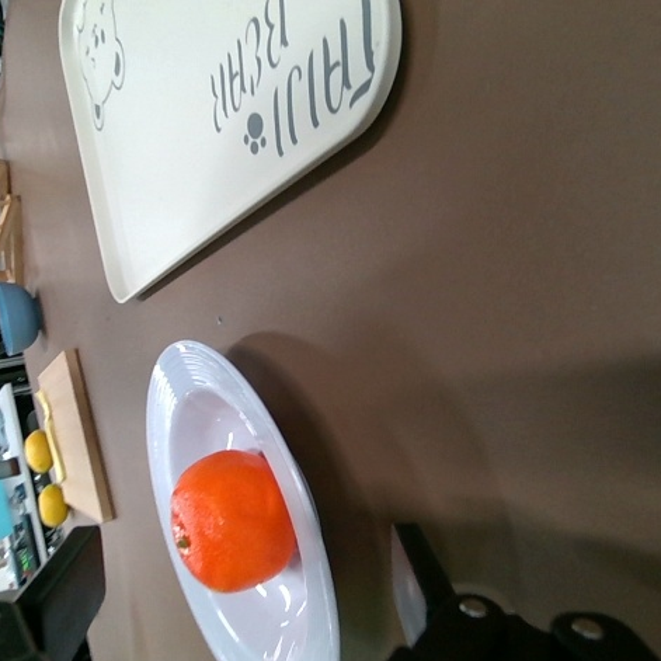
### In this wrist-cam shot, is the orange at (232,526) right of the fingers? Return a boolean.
False

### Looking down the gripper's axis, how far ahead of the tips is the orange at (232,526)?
Approx. 9.9 cm.

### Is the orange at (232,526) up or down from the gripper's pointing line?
Down.

